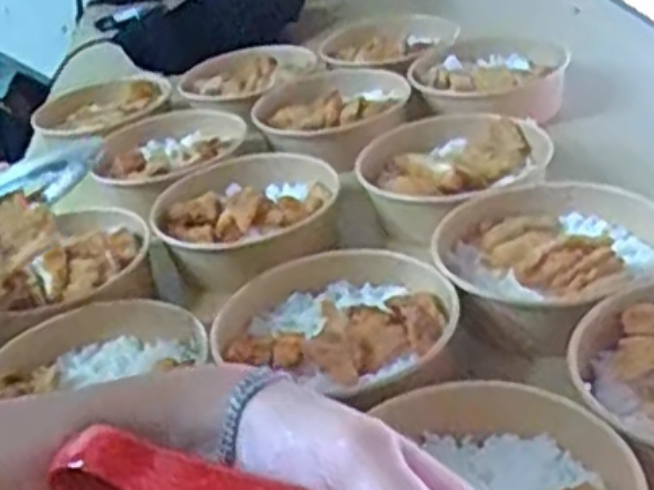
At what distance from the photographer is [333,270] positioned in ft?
2.005

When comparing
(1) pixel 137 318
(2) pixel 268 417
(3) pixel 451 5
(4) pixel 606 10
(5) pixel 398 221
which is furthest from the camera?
(3) pixel 451 5

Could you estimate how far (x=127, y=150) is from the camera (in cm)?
85.0

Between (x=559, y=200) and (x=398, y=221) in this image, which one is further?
(x=398, y=221)

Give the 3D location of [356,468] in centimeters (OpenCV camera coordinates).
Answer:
(0.8, 6.0, 25.1)

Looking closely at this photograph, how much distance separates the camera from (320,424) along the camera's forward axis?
0.269 metres

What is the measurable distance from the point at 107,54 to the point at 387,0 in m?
0.422

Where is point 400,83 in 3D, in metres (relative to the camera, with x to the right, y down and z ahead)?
(0.066, -0.146, 0.840)

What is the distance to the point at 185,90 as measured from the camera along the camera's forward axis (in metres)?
0.948

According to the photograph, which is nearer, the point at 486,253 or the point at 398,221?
the point at 486,253

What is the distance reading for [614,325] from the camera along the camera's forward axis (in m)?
0.505

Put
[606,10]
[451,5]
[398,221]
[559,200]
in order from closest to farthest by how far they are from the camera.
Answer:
[559,200], [398,221], [606,10], [451,5]

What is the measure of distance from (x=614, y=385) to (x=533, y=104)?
1.241 feet

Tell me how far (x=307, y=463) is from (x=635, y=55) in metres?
0.779

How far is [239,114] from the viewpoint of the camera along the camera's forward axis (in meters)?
0.850

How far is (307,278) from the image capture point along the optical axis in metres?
0.606

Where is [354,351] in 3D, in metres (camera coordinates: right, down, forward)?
(0.016, 0.062, 0.542)

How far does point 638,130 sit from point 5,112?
1.773m

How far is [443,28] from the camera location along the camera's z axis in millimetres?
939

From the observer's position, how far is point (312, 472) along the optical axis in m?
0.261

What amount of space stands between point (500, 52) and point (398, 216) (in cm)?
28.2

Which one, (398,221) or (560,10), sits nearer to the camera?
(398,221)

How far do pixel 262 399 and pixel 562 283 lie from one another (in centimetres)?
31.7
